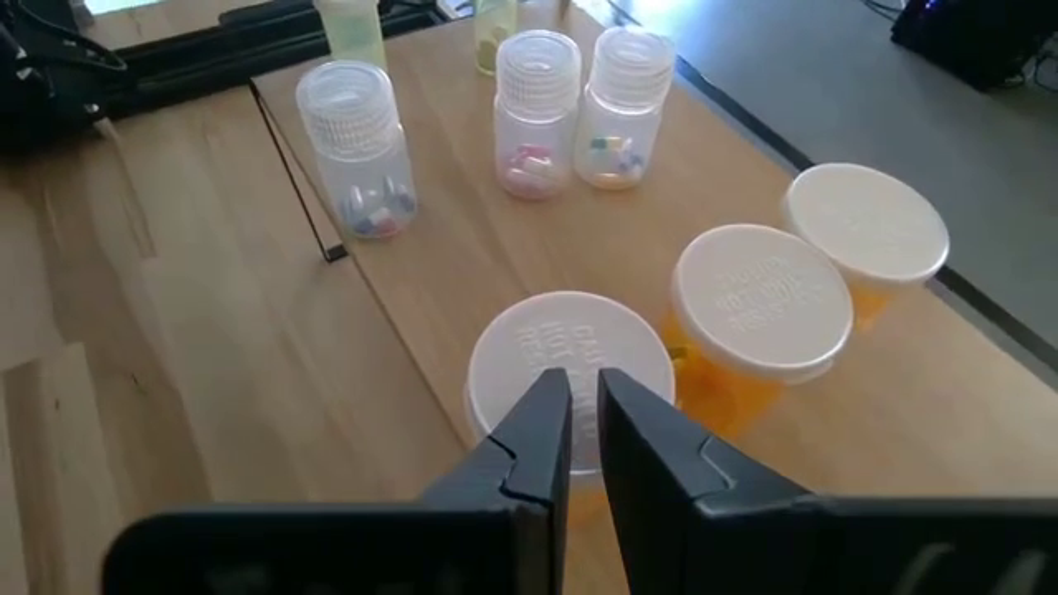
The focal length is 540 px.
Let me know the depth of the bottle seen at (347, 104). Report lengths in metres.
0.178

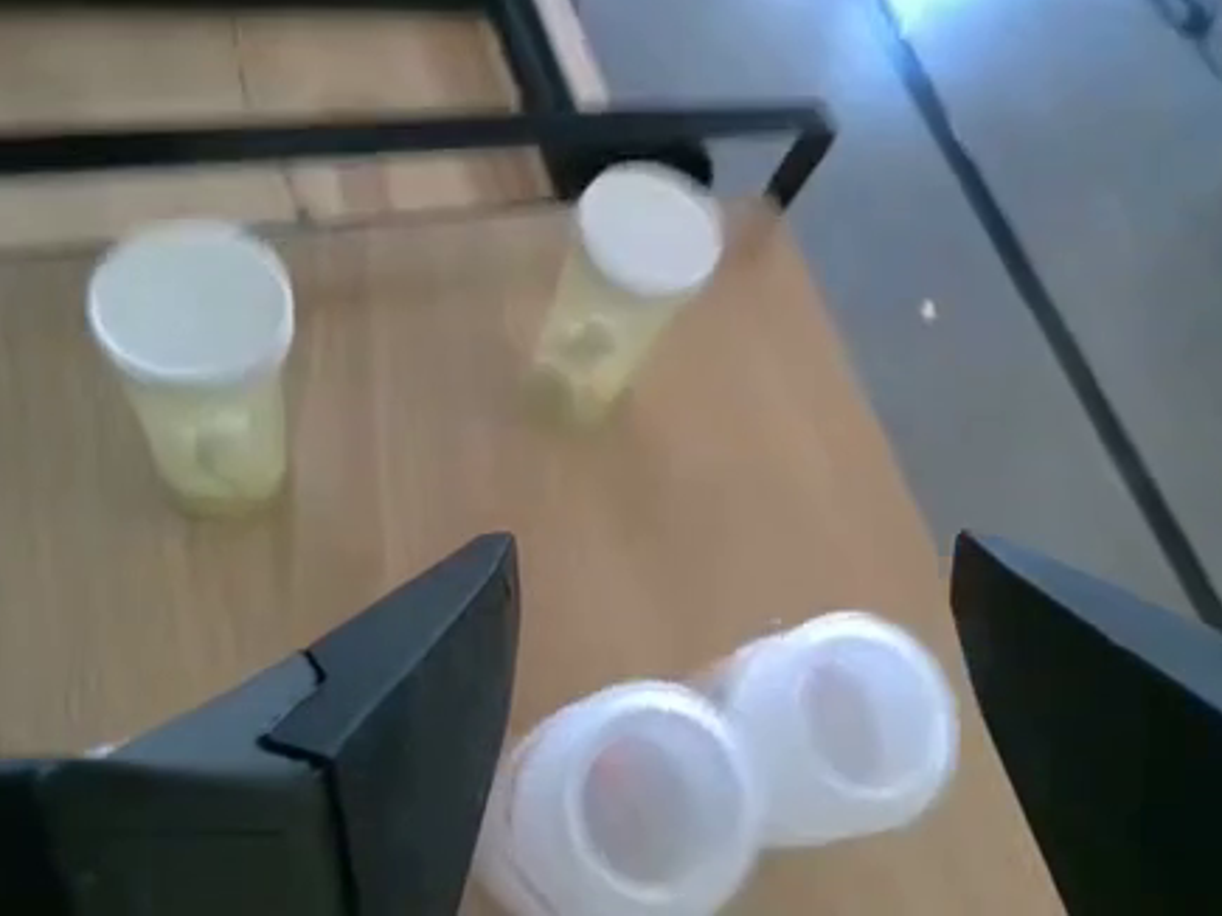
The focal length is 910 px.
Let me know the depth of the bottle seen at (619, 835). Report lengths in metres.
0.120

